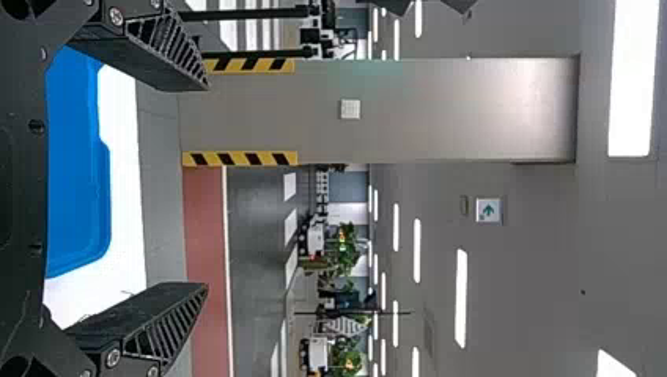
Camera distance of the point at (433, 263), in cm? 564.5 cm
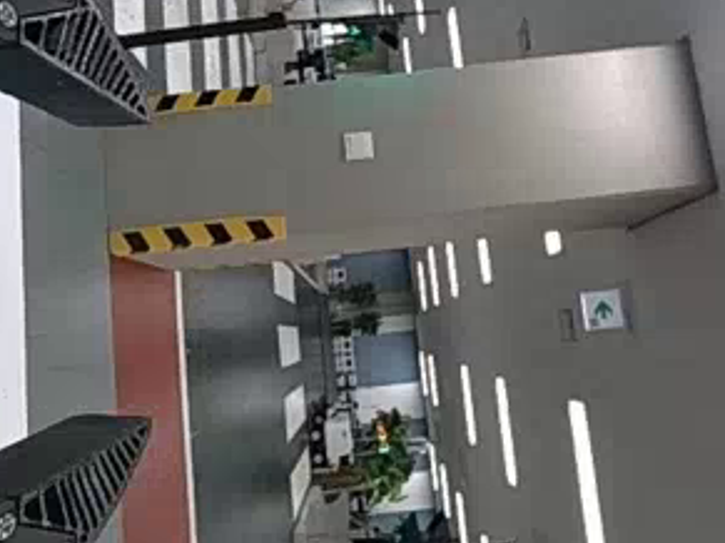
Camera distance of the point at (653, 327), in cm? 303.1 cm
